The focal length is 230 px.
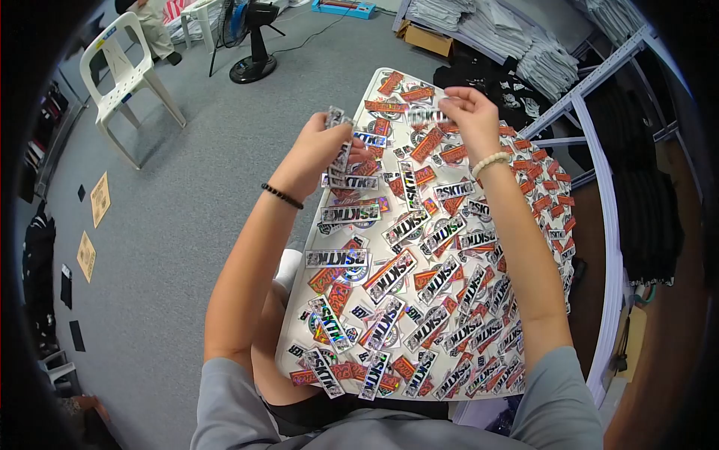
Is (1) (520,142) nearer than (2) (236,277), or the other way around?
(2) (236,277)

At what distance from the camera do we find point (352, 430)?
20.6 cm

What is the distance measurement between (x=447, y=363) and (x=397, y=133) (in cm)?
38.6

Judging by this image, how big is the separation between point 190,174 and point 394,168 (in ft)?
3.014

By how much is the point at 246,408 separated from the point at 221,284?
132 millimetres

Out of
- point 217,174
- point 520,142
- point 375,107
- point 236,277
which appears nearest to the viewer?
point 236,277

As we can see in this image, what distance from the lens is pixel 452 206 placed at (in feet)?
1.166

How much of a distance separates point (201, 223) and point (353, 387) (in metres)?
0.819

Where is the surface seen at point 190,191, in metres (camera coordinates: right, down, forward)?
(-0.743, -0.191, 0.743)

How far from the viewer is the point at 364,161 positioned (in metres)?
0.339

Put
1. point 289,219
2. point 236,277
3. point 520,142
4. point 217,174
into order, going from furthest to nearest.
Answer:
point 217,174, point 520,142, point 289,219, point 236,277

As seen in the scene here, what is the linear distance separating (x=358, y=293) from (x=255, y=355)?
0.205 meters

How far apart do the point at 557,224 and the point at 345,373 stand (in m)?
0.549

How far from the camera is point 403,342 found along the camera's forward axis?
30.0 centimetres

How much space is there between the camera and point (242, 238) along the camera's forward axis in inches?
8.26

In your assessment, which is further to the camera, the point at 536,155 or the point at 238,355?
the point at 536,155

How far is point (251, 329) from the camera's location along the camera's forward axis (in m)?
0.225

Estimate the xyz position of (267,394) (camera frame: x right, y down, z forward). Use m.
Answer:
(-0.178, 0.281, 0.308)

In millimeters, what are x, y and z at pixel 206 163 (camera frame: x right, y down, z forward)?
(-694, -315, 777)

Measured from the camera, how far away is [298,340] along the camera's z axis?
0.905 ft

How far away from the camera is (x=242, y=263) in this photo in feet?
0.665

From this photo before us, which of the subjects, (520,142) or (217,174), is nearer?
(520,142)

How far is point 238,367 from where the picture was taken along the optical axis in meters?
0.187
